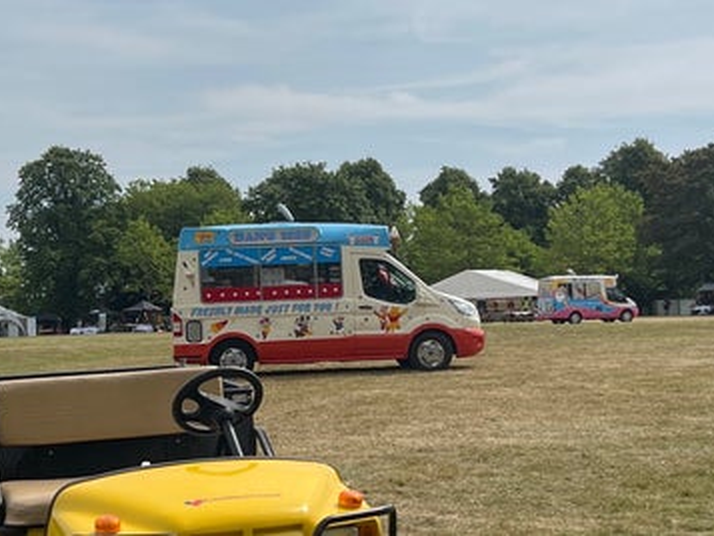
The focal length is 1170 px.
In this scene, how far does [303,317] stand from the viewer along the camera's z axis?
65.7 feet

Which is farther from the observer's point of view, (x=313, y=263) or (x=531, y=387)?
(x=313, y=263)

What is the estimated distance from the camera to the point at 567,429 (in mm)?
11670

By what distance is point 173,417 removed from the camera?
5200mm

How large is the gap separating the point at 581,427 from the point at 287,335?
8884 millimetres

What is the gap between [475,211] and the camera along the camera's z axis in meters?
80.0

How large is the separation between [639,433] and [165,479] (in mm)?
8069

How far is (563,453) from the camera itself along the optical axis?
32.7 feet

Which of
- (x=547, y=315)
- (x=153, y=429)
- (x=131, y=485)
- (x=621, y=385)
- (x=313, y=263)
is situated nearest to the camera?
(x=131, y=485)

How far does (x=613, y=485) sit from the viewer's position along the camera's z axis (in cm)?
839

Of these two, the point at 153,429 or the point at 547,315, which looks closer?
the point at 153,429

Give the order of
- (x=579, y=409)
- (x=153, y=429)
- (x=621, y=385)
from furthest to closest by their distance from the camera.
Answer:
1. (x=621, y=385)
2. (x=579, y=409)
3. (x=153, y=429)

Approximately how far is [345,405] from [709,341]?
17.1m

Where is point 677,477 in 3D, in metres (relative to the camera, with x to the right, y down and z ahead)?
(2.33, 1.52, 8.64)

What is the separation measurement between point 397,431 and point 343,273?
837 cm

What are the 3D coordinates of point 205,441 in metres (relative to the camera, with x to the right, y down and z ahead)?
(-0.72, 0.82, 5.55)

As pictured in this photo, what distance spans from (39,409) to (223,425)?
32.7 inches

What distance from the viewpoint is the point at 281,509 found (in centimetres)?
363

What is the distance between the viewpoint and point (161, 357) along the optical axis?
30.9 meters

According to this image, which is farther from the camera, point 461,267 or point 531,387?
point 461,267

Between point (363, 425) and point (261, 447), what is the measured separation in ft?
23.8

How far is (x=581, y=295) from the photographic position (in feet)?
176

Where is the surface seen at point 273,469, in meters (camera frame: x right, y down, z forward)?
(-0.29, 0.70, 4.04)
